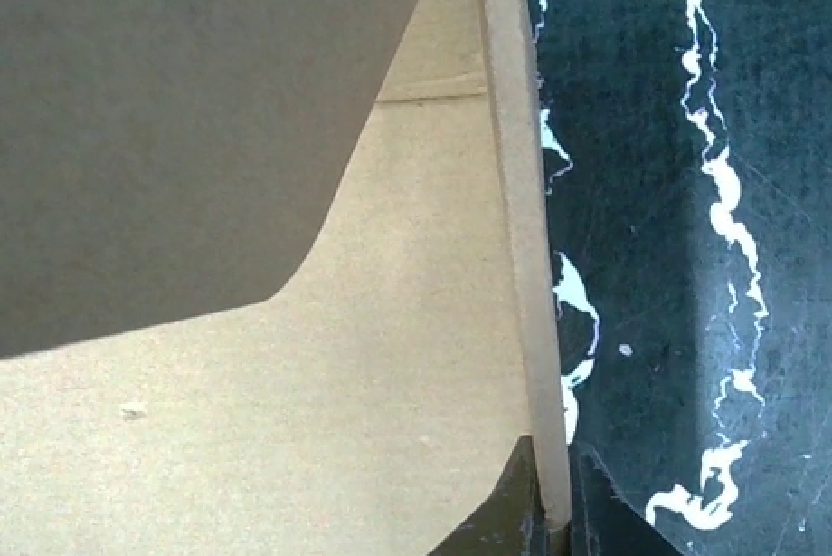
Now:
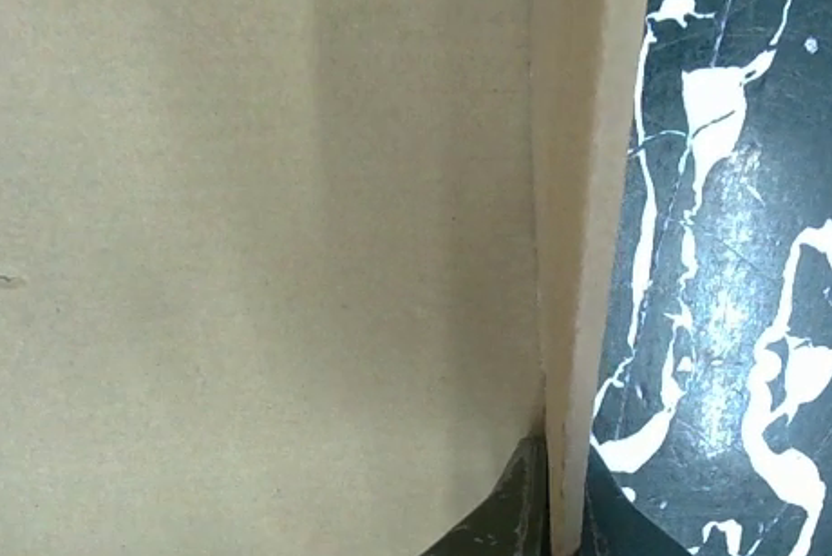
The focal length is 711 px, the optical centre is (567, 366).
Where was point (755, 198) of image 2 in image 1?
hidden
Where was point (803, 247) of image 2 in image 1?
[657, 509]
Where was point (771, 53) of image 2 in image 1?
[590, 361]
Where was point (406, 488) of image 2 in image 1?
out of view
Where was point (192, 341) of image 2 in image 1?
out of view
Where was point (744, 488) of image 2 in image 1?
out of view
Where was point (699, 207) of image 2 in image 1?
hidden
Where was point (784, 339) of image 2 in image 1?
out of view
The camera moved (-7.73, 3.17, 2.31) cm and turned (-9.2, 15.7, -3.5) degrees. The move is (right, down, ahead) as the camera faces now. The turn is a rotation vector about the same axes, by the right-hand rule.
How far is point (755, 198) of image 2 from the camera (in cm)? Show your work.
In image 1: hidden, so can't triangulate
Depth: about 14.4 cm
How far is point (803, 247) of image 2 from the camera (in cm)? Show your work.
In image 1: (657, 509)
Lens distortion: small
Without the rotation = (657, 509) rotated by (9.2, -15.7, 3.5) degrees = (455, 392)
Parallax in x = 455 - 803 = -348 px
Pixels from centre = 455 - 567 = -112 px
Depth = (focal length * move right - pixels from centre * move ahead) / parallax = (711 * (-7.73) - (-112) * 2.31) / (-348) = (-5496.03 - (-258.72)) / (-348) = -5237.31 / (-348) = 15.0 cm
